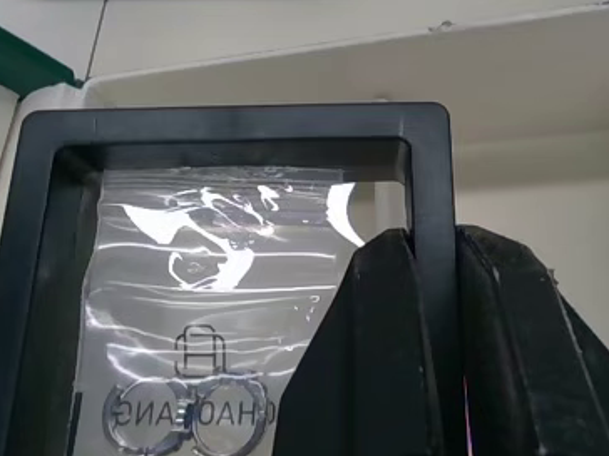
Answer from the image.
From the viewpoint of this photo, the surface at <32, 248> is 10 centimeters away.
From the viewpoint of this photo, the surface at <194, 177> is 11 centimeters away.
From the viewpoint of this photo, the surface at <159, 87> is 18 centimeters away.
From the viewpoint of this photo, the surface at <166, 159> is 11 centimeters away.
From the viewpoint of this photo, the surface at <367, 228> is 11 centimeters away.
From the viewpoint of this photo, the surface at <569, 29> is 14 centimeters away.
